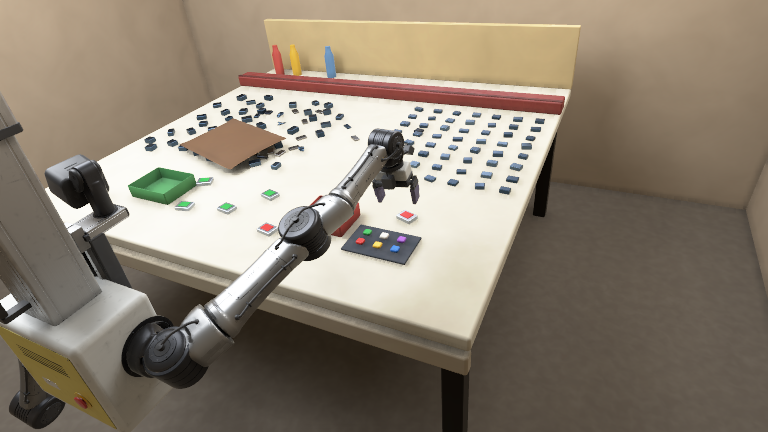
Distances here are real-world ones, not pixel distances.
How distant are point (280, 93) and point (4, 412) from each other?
6.509 feet

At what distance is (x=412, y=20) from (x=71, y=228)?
2469 mm

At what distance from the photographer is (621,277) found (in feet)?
7.67

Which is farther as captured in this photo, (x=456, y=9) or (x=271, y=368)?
(x=456, y=9)

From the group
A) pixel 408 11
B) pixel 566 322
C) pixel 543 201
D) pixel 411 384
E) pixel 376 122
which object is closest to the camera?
pixel 411 384

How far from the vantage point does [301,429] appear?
1.80m

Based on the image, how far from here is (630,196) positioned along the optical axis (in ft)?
9.55

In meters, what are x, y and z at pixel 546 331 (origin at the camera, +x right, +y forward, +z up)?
(0.719, 2.099, -0.511)

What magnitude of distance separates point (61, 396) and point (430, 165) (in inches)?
54.30

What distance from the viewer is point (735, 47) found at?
232.5 cm

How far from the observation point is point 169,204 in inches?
71.45

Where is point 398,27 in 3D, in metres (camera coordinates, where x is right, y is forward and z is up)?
(0.082, 2.670, 1.061)

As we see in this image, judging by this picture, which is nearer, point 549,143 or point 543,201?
point 549,143

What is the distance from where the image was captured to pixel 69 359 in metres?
0.89

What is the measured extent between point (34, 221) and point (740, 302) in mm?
2616

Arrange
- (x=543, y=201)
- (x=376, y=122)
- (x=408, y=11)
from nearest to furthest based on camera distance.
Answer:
(x=376, y=122) < (x=543, y=201) < (x=408, y=11)

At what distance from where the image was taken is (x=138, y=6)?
3311 mm

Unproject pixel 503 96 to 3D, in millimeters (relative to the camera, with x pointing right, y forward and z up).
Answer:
(574, 2278, 574)

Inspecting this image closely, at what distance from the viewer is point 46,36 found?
2.82m

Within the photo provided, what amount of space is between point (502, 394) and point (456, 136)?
3.575 feet

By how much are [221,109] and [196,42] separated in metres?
1.53

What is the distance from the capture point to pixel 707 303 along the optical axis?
84.94 inches

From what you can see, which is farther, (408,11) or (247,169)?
(408,11)
